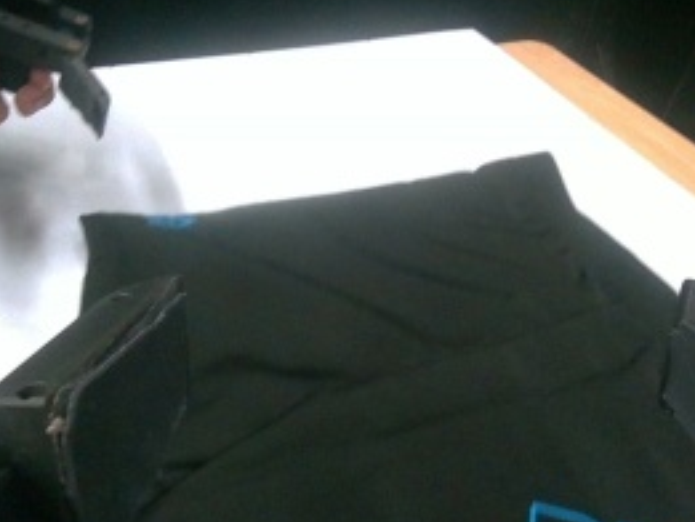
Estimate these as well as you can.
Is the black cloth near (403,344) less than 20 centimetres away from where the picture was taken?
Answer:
No
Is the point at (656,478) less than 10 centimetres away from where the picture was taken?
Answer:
No
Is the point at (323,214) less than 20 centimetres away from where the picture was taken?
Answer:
No
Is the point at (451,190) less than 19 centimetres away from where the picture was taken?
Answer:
No
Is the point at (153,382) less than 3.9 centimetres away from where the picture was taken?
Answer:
No
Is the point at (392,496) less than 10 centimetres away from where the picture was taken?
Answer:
No
